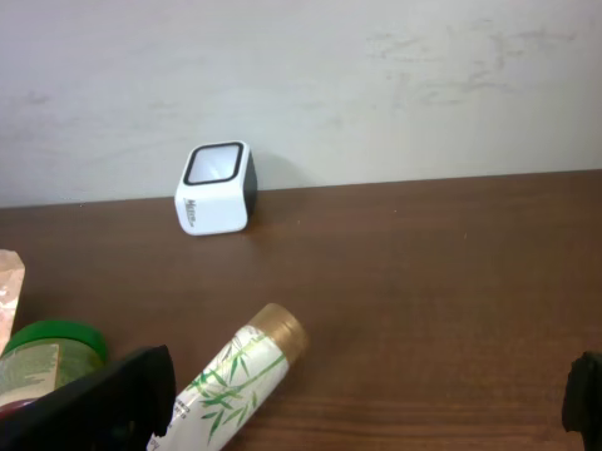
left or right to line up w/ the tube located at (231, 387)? left
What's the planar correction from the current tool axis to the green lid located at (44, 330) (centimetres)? left by 23.2 cm; down by 12.0 cm
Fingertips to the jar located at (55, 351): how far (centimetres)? around 28.2 cm
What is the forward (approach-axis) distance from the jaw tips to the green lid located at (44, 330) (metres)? around 0.161 m
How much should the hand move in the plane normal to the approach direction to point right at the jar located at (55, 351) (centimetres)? left by 21.1 cm; down by 12.3 cm
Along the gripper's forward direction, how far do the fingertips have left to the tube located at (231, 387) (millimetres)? around 126 mm
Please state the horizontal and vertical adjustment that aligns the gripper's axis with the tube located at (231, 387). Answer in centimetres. left by 8.7 cm; down by 13.8 cm
